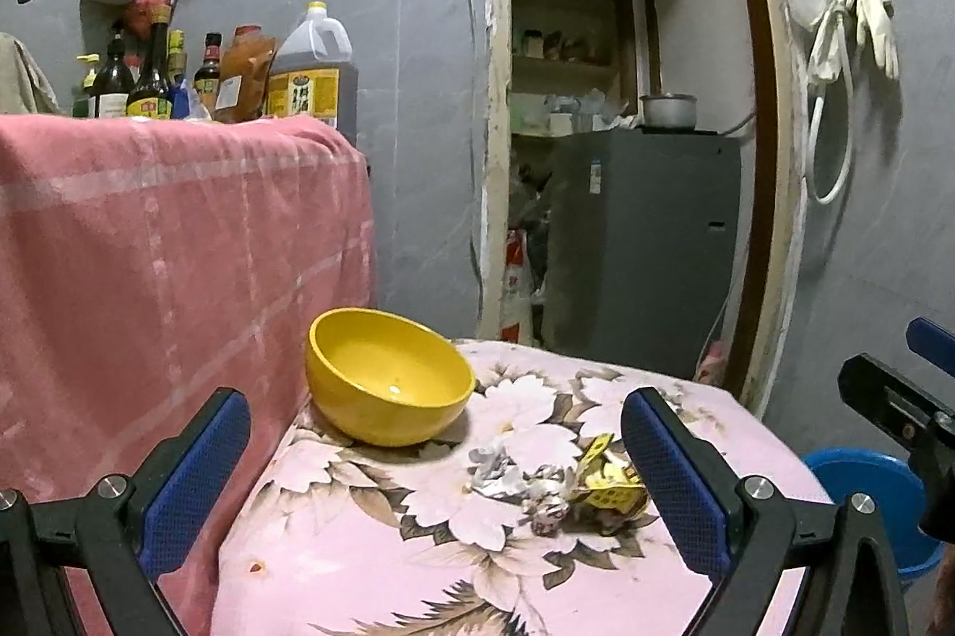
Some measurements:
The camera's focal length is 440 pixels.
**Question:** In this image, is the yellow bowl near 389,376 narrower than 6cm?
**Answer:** No

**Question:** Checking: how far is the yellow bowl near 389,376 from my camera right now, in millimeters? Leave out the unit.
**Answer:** 404

